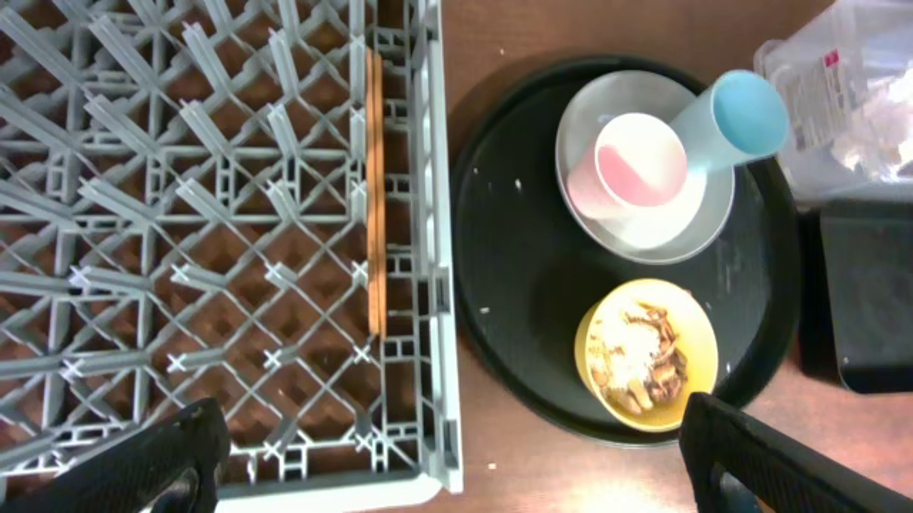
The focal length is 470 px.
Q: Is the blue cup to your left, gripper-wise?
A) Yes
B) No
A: B
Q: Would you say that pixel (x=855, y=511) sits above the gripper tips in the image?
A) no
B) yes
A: A
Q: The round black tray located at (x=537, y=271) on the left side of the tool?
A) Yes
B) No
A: B
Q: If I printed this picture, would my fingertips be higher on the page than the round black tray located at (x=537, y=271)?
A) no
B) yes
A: A
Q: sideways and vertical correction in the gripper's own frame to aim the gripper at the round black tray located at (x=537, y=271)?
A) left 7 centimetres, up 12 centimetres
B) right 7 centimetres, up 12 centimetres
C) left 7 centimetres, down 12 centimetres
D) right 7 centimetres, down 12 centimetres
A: D
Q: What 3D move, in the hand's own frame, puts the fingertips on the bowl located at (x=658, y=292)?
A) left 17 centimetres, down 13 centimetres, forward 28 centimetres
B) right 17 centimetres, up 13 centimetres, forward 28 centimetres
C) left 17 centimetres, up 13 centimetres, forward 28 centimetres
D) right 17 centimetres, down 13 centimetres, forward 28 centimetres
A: D
